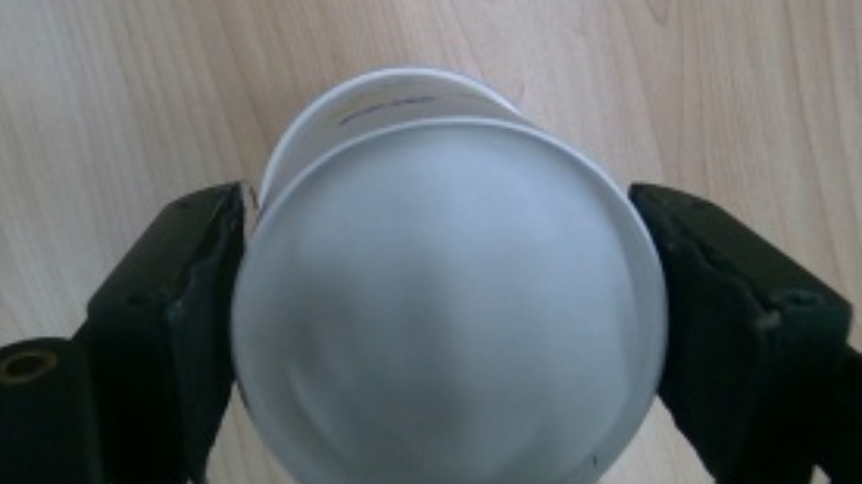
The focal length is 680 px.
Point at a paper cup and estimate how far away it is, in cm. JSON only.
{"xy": [451, 288], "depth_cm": 8.2}
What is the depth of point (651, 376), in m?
0.084
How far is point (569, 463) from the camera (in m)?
0.085
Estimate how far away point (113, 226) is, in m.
0.270
